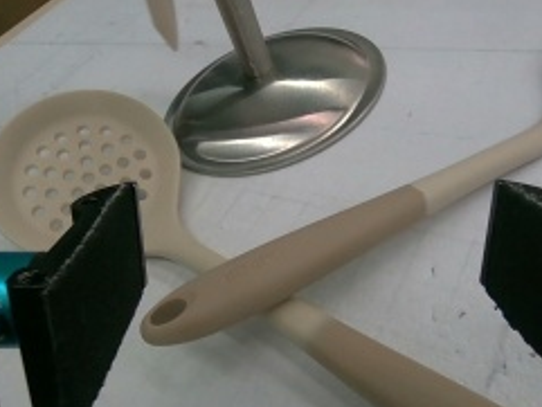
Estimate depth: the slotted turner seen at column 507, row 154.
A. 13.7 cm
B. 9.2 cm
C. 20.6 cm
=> C
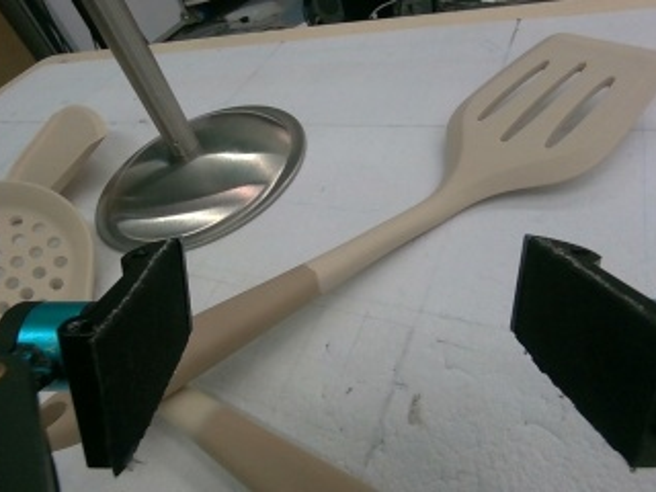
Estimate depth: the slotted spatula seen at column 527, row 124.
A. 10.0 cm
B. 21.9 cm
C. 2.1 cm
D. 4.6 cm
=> B
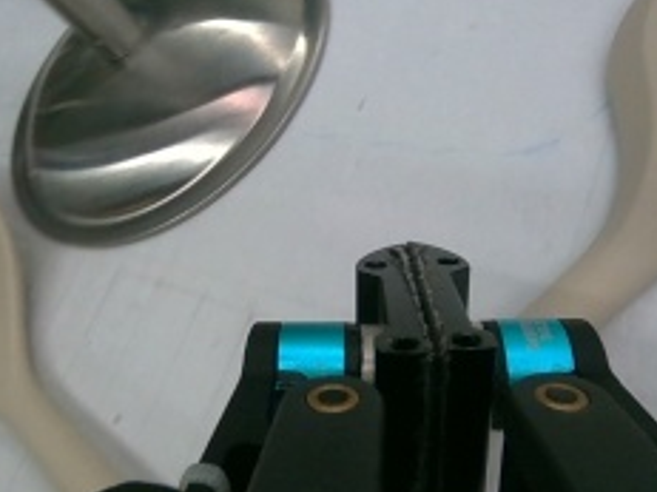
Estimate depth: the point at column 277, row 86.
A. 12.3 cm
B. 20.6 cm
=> B
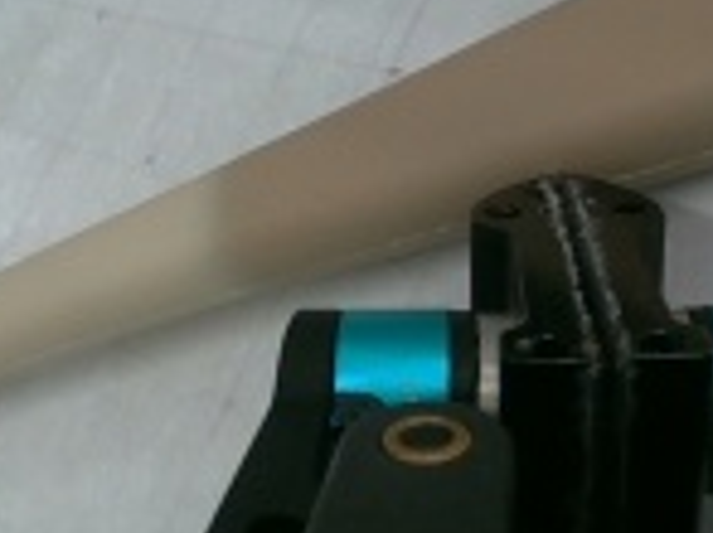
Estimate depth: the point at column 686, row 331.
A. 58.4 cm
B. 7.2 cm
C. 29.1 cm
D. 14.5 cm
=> B
